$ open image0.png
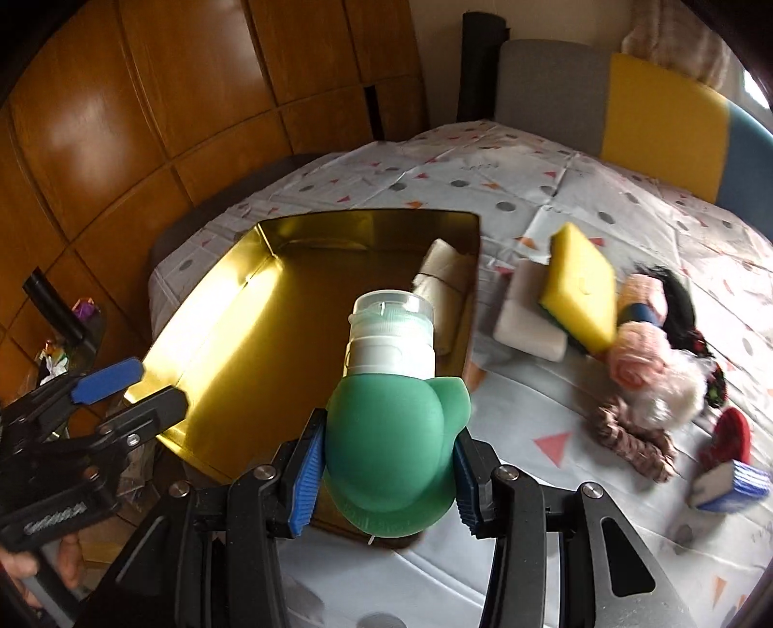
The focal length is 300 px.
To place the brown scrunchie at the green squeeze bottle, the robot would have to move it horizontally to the left in the image.
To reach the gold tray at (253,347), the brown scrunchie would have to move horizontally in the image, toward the left.
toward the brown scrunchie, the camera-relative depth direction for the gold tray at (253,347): closer
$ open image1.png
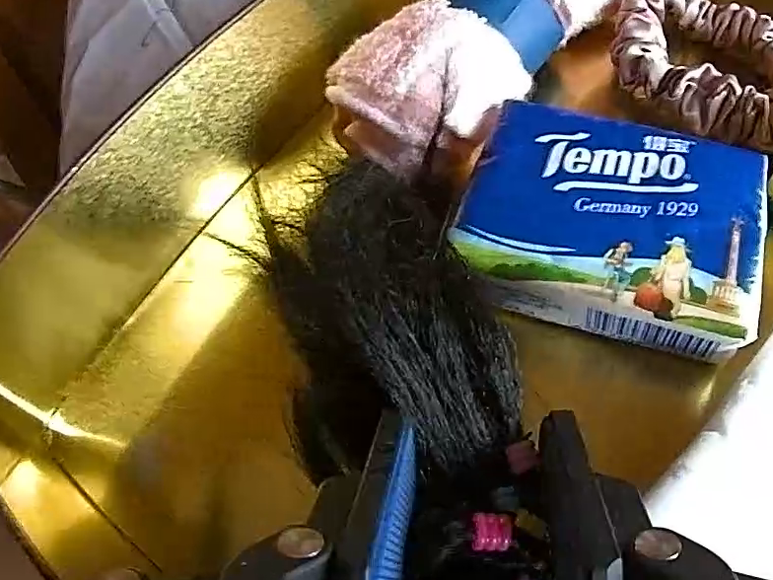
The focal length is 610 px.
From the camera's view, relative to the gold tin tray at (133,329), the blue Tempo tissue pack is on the right.
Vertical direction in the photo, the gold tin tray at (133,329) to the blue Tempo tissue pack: up.
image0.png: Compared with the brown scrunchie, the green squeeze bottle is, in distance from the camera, closer.
